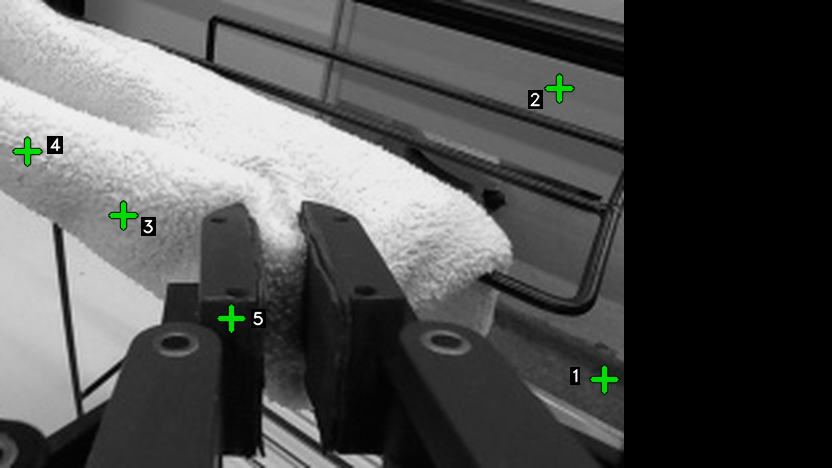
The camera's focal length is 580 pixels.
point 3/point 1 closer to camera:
point 3
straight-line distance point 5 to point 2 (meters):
1.357
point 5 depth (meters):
0.073
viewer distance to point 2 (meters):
1.284
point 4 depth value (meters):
0.100
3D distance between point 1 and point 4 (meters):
1.487
